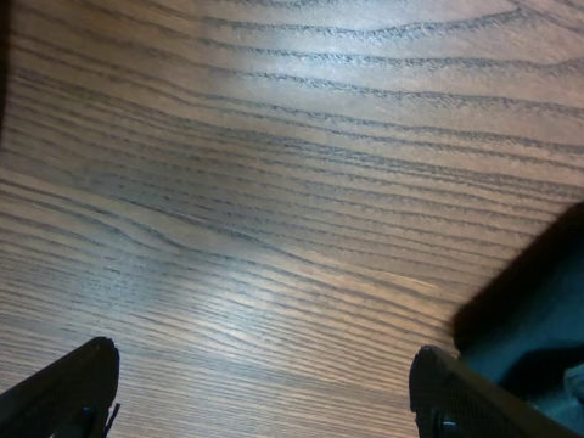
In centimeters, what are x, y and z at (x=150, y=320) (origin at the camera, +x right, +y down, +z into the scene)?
(-6.8, 4.9, 18.5)

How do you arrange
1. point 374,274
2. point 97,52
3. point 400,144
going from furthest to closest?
1. point 374,274
2. point 400,144
3. point 97,52

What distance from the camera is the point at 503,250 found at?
0.198 metres

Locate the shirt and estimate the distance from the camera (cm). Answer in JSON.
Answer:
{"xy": [576, 323], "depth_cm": 18.6}

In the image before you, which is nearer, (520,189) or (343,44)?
(343,44)

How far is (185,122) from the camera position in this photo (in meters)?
0.150

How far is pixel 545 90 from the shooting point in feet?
0.548

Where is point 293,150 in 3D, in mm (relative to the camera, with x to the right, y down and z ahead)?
(1, -28, 161)

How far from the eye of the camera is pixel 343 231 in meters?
0.181

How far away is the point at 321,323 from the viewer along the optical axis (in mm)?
201

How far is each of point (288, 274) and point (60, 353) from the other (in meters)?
0.119

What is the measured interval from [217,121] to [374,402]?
0.182 m

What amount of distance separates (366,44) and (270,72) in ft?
0.122

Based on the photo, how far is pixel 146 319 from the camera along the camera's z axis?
0.185 metres

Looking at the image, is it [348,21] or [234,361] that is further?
[234,361]

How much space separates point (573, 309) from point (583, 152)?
70 millimetres

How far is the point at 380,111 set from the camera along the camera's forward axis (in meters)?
0.160

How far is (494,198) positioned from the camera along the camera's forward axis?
0.608 feet
